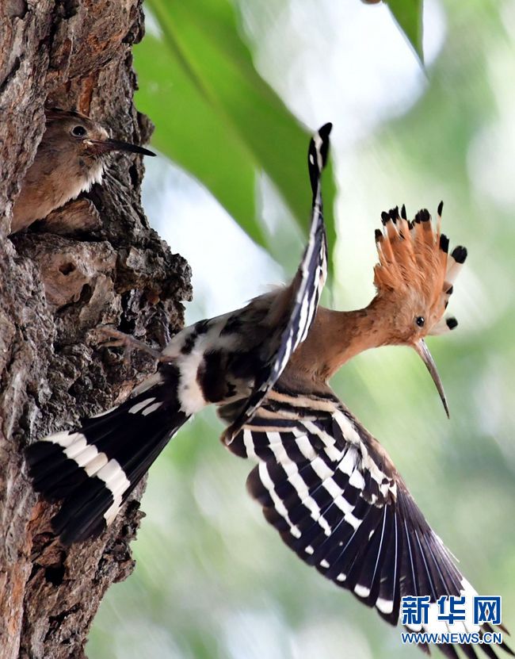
Seen from the camera, of point (89, 411) and point (360, 296) the further one is point (360, 296).
Seen from the camera, of point (173, 555) and the hoopoe bird seen at (64, 165) the further one is point (173, 555).
Point (204, 485) is at a depth of 42.1 inches.
A string stretched from the hoopoe bird seen at (64, 165) to point (204, 485) would measure 13.0 inches.
Between point (173, 555) and point (360, 296), the distance is 9.1 inches.
